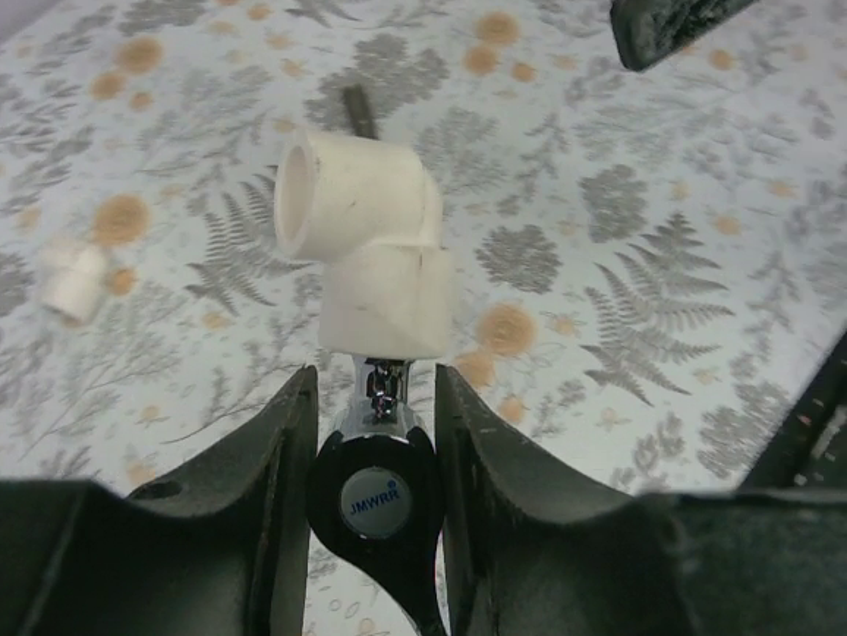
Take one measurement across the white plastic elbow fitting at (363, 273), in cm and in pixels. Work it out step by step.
Actual span ≈ 5.4 cm
Edge pixels: (363, 139), (363, 355)
Span in the image = 355 - 139 = 216 px
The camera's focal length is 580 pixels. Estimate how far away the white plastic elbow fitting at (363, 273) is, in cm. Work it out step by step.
Depth = focal length × actual span / span in the image = 580 × 5.4 / 216 = 14.5 cm
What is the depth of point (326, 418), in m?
0.396
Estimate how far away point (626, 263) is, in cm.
43.0
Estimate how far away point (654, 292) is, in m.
0.421
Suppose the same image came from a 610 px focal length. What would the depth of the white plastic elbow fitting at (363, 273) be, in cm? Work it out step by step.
Depth = focal length × actual span / span in the image = 610 × 5.4 / 216 = 15.2 cm
